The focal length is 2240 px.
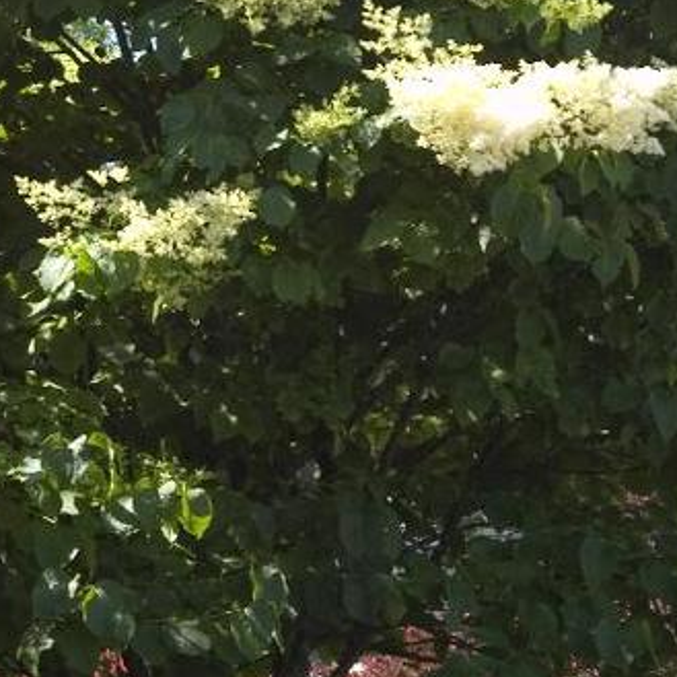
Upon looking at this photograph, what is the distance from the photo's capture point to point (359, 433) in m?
6.50

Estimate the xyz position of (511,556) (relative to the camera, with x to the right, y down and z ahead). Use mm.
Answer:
(459, 581, 6070)

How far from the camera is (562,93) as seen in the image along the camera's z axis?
4.87 m

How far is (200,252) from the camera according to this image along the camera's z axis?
16.8 feet

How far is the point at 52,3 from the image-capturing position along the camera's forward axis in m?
5.57

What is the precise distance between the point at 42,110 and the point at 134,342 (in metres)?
0.75

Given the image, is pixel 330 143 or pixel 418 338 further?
pixel 418 338

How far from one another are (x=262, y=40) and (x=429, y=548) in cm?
161

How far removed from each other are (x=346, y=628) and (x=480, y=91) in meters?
2.24

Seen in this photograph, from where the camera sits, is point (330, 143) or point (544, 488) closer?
point (330, 143)

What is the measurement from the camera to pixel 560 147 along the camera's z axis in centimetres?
492

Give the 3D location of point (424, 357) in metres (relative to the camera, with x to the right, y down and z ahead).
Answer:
(0.24, 0.05, 6.41)

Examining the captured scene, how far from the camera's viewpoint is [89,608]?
16.5 ft

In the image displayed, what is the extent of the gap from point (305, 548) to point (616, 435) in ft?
3.53

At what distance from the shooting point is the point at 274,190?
16.9ft

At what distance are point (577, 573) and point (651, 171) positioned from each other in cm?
113

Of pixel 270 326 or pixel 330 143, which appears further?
pixel 270 326

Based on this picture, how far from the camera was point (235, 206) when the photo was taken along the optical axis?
5.14 m

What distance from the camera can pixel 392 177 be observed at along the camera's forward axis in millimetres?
5496

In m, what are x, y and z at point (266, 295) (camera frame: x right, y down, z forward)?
(-0.20, -0.12, 6.15)

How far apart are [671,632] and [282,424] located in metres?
1.32
